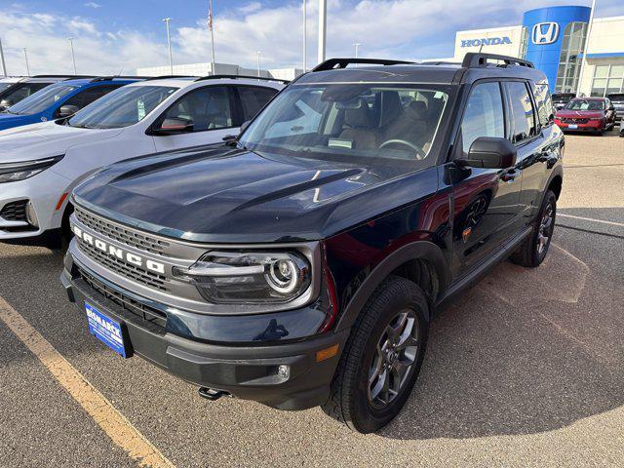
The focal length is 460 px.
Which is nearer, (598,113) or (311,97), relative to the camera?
(311,97)

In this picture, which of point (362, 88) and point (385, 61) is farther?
point (385, 61)

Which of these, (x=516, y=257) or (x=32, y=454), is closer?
(x=32, y=454)

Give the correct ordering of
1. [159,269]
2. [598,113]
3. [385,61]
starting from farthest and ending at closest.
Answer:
[598,113] > [385,61] > [159,269]

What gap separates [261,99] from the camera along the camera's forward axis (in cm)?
619

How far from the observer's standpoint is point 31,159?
409cm

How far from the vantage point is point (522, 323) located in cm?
360

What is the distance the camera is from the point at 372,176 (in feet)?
8.05

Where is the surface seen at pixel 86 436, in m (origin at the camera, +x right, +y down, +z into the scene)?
(-1.14, 1.03, 2.35)

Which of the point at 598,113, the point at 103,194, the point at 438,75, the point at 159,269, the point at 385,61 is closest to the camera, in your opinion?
the point at 159,269

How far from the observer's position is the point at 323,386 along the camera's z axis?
1.99 m

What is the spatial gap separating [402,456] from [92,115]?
5.08 m

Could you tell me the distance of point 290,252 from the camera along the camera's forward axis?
1865 millimetres

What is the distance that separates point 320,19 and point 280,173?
1018 cm

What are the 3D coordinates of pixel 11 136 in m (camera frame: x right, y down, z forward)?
(-3.02, -0.97, 4.64)

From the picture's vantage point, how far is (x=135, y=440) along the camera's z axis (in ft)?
7.64

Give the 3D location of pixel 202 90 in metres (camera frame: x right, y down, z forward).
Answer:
(-1.32, -1.73, 5.56)

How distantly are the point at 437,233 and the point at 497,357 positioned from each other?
3.82 ft

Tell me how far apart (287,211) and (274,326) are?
48cm

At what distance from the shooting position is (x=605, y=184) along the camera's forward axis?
9.26m

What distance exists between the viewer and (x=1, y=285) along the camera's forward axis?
13.5ft

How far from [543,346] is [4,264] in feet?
16.0

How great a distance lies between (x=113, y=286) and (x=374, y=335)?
4.13 ft
